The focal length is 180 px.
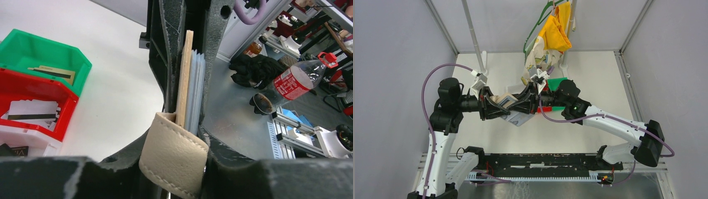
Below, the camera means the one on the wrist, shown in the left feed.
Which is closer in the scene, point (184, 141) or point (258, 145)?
point (184, 141)

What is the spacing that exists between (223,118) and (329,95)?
13.257ft

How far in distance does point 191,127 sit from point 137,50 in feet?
2.094

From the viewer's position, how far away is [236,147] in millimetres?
633

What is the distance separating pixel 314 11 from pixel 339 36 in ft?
8.720

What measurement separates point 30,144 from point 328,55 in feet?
2.749

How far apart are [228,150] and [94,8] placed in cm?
81.7

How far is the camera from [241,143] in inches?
25.69

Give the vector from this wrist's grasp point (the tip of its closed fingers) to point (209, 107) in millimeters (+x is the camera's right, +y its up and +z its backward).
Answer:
(116, -8, -535)

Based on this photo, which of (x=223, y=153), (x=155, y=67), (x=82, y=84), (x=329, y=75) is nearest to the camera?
(x=223, y=153)

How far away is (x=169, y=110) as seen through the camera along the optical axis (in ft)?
0.391

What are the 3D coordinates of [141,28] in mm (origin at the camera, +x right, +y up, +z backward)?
(-161, 308, -766)

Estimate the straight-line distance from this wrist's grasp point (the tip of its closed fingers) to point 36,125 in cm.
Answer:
33.4

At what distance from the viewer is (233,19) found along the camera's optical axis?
0.792m

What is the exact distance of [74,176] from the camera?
3.2 centimetres

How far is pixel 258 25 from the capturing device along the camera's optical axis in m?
0.796

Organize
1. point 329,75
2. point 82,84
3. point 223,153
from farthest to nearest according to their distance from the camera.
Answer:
point 329,75
point 82,84
point 223,153

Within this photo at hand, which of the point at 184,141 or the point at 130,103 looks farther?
the point at 130,103

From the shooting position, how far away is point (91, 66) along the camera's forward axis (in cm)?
52.0

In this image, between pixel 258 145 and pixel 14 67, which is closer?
pixel 14 67

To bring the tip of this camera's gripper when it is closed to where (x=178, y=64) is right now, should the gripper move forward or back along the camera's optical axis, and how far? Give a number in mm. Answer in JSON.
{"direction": "back", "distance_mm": 28}

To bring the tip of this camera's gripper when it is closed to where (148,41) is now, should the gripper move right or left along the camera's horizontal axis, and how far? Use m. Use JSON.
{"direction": "left", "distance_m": 0.028}

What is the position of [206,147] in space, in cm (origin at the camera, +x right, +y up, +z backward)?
(1.3, -2.3, -8.6)

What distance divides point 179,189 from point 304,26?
1.568 m

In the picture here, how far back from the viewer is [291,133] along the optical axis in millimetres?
802

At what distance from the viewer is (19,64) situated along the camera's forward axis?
18.22 inches

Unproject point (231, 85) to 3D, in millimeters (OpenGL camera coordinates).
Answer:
(235, 64, -818)
